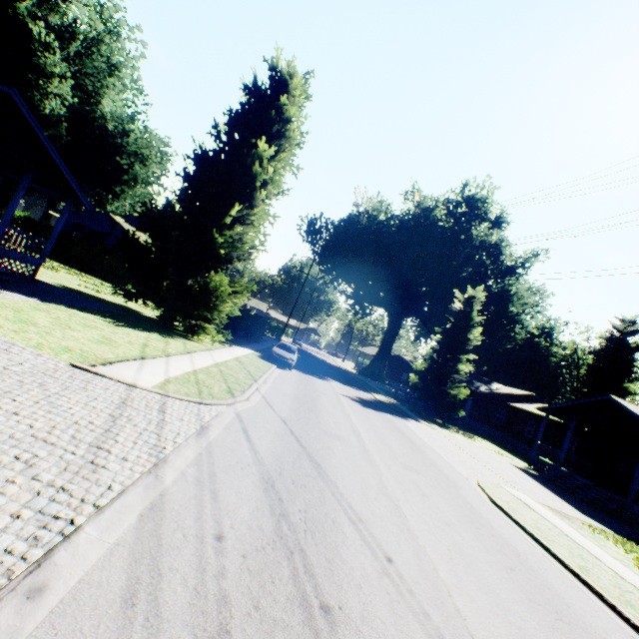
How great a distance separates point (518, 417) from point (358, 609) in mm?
38776

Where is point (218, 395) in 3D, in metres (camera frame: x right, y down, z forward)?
(-2.92, 2.20, 9.20)

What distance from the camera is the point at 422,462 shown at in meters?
11.8

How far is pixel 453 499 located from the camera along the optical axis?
9102 mm

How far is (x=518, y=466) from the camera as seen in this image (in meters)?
22.3

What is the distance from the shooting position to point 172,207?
1723cm

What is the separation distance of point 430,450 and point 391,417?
17.8 ft

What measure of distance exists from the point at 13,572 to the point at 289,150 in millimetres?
21895

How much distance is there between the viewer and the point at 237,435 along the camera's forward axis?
713 centimetres

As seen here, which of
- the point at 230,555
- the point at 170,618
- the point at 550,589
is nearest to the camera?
the point at 170,618

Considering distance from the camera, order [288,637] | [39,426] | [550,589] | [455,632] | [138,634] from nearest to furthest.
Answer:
[138,634] < [288,637] < [455,632] < [39,426] < [550,589]

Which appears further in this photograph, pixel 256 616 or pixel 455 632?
pixel 455 632

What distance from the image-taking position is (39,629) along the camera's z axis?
2.25 metres

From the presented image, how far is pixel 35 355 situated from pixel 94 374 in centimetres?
122

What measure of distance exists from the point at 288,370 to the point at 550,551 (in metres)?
16.2

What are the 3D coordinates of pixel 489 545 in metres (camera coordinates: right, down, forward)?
(3.72, 4.94, 6.97)

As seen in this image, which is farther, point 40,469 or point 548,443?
point 548,443

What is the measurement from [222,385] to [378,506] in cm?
612

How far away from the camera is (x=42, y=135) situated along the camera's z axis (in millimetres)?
12844

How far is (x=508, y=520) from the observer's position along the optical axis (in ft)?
30.6

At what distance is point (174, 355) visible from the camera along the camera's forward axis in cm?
1188

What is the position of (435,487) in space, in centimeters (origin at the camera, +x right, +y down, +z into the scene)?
(346, 501, 952)

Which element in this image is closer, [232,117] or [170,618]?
[170,618]
